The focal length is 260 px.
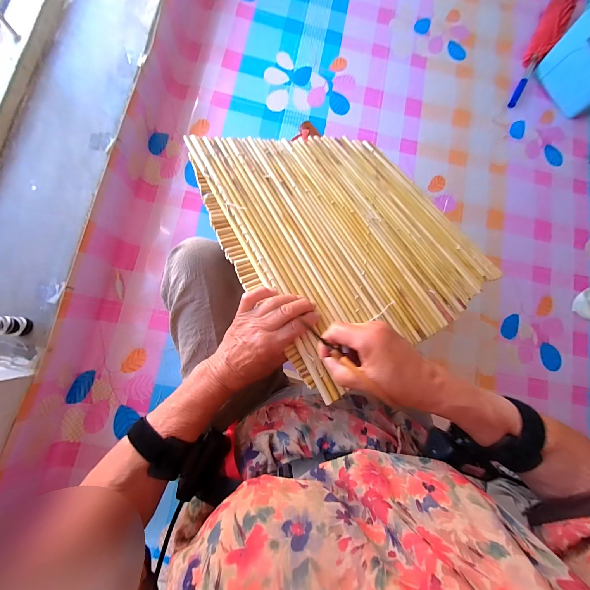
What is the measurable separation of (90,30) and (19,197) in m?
0.450

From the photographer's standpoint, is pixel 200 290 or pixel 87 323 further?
pixel 87 323

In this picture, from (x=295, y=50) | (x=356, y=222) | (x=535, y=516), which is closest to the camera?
(x=535, y=516)

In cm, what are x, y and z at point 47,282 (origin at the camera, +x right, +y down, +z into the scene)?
(-53.2, -2.7, 56.2)

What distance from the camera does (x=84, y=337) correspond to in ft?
2.189

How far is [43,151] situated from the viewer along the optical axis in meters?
0.595

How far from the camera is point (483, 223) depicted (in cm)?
82.9

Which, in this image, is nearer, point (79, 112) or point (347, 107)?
point (79, 112)

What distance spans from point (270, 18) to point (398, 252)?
96.2cm

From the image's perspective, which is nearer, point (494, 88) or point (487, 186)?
point (487, 186)

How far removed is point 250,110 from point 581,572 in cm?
106.2

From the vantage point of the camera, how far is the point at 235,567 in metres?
0.175

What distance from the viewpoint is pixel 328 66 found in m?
0.864

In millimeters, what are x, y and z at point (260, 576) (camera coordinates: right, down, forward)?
(-22, 181, 168)

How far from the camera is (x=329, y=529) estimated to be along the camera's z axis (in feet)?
0.609

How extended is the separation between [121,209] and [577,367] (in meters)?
1.363

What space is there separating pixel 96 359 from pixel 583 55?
167.0cm

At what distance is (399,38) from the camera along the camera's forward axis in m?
0.909

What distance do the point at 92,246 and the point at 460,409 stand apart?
2.520 ft

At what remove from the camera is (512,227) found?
855mm

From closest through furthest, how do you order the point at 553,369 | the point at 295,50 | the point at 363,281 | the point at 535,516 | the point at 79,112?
the point at 535,516 → the point at 363,281 → the point at 79,112 → the point at 553,369 → the point at 295,50

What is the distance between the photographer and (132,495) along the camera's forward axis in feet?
0.781

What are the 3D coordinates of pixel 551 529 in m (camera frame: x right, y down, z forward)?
(0.215, 0.197, 0.220)
